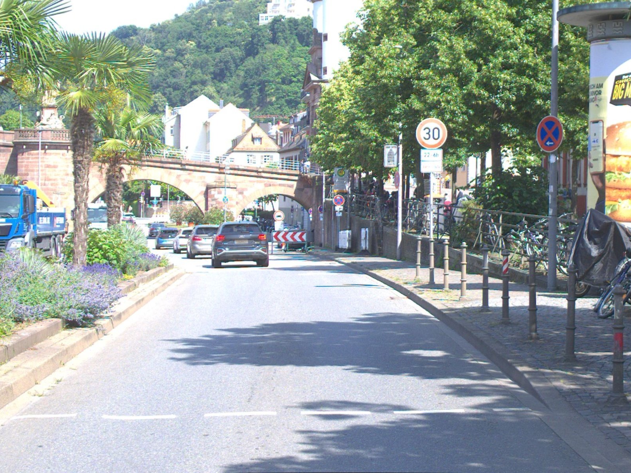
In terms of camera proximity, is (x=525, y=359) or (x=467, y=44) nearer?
(x=525, y=359)

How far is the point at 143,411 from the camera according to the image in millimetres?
10394

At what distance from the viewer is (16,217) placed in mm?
48972

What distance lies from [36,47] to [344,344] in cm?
481

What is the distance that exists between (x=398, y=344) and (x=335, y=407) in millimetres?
5030

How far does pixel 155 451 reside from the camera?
28.5 ft

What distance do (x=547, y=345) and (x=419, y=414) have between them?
4.04m

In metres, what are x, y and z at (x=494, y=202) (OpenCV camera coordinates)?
(4.63, -0.89, 34.92)

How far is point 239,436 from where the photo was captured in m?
9.07

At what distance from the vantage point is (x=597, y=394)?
10.7m

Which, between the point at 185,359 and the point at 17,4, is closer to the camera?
the point at 185,359

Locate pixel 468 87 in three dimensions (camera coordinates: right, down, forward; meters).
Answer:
(3.66, -3.53, 32.19)

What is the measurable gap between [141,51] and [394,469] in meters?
16.4

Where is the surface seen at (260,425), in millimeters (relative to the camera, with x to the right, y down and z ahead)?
(-394, 1335, 9642)

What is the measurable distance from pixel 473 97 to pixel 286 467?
24899 mm

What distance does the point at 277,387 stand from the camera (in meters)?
11.9

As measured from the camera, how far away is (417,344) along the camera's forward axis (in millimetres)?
15246

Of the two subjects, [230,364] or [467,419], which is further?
[230,364]

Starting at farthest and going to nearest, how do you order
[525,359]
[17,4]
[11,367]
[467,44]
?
[467,44] > [17,4] > [525,359] > [11,367]

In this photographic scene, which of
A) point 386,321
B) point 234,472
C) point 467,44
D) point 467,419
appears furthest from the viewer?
point 467,44

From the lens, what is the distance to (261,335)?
54.1 feet

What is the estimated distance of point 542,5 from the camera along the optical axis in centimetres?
3368

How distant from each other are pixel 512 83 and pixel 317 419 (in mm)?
23403
